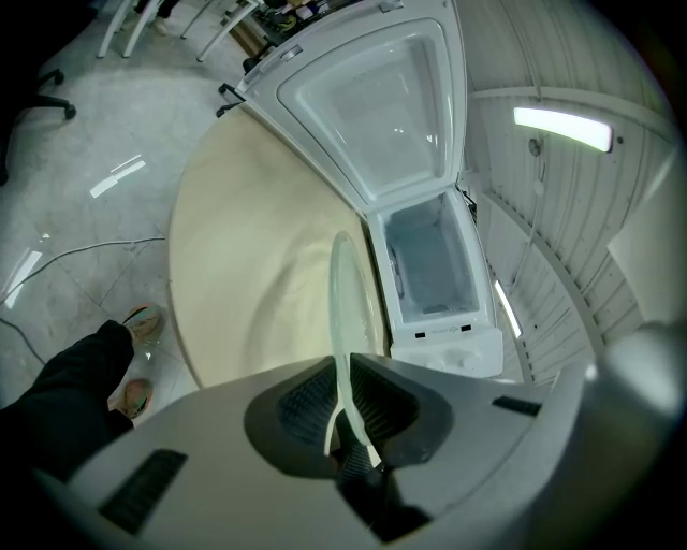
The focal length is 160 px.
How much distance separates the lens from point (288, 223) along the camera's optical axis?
176mm

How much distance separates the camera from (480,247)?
0.289 meters

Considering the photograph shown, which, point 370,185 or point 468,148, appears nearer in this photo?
point 370,185

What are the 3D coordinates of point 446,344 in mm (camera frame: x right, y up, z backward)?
(218, -145, -292)

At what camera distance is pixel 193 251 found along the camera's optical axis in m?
0.086

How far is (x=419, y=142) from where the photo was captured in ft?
0.694

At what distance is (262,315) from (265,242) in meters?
0.068

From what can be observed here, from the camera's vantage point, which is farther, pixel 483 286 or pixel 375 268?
pixel 375 268

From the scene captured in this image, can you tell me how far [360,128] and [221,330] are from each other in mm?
287

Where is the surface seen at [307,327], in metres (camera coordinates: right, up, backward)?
(-0.038, -0.057, -0.171)

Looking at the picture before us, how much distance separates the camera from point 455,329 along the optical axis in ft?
1.013

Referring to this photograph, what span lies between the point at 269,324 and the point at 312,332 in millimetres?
58

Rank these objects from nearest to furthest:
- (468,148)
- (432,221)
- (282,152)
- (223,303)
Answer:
(223,303) → (282,152) → (432,221) → (468,148)

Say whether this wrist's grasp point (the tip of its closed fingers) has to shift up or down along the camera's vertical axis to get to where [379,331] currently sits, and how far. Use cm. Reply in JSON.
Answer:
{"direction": "down", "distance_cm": 7.7}

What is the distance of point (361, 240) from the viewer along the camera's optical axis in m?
0.391

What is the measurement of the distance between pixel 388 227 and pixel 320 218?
0.350 metres

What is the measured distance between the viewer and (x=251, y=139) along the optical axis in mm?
138

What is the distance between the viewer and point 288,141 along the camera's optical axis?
0.183 metres

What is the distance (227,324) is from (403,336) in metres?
0.364

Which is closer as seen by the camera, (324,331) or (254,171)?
(254,171)

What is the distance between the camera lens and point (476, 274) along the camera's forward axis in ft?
0.964

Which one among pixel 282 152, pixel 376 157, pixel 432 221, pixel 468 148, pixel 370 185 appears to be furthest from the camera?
pixel 468 148

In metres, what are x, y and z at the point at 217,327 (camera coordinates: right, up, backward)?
(-0.085, -0.035, -0.092)

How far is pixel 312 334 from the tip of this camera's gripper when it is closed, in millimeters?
79

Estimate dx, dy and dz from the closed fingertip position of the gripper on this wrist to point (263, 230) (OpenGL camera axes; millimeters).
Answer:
(-83, 97, -33)

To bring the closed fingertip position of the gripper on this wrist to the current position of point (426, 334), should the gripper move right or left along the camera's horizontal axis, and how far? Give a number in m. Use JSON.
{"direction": "right", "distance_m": 0.187}

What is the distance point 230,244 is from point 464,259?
44.1 centimetres
